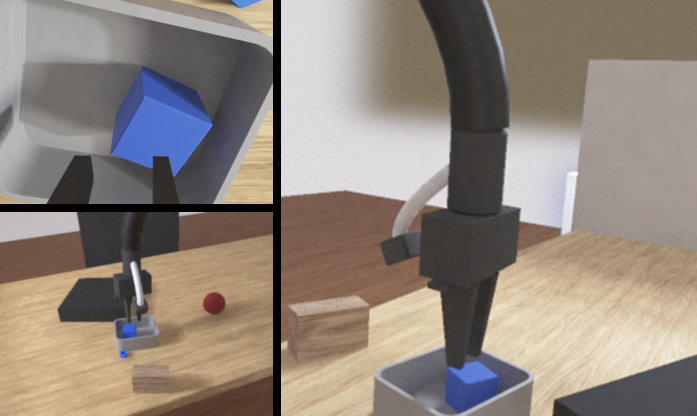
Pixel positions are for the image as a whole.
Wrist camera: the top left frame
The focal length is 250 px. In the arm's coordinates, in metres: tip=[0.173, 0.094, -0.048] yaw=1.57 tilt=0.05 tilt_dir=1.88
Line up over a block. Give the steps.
Block: at (159, 121)
Spot straight below the gripper: (124, 140)
Error right in the image: about 0.015 m
Error up in the image: about 0.010 m
Image right, in the arm's axes = (cos(yaw), sin(yaw)) = (cos(1.57), sin(1.57)) = (0.001, 1.000)
Image up, in the arm's axes = (-sin(yaw), cos(yaw)) = (-1.000, 0.001)
Move = error right * image right + error up * image up = 0.015 * (0.001, 1.000) + 0.010 * (-1.000, 0.001) = (-0.010, 0.015) m
Target = tip + move = (0.173, 0.094) + (-0.010, 0.015) = (0.163, 0.109) m
Distance to move = sqrt((-0.010)^2 + 0.015^2) = 0.018 m
Lined up before the move (within 0.02 m)? 0.018 < 0.02, so yes
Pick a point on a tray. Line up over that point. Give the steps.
Tray: at (89, 74)
Spot straight below the gripper: (124, 140)
Error right in the image: about -0.019 m
Error up in the image: about 0.017 m
Image right, in the arm's axes = (cos(yaw), sin(yaw)) = (cos(1.57), sin(1.57)) = (0.001, 1.000)
Image up, in the arm's axes = (-sin(yaw), cos(yaw)) = (-1.000, 0.001)
Move = error right * image right + error up * image up = -0.019 * (0.001, 1.000) + 0.017 * (-1.000, 0.001) = (-0.017, -0.019) m
Target = tip + move = (0.173, 0.094) + (-0.017, -0.019) = (0.156, 0.075) m
Distance to move = sqrt((-0.017)^2 + (-0.019)^2) = 0.025 m
Lined up before the move (within 0.02 m)? 0.025 >= 0.02, so no
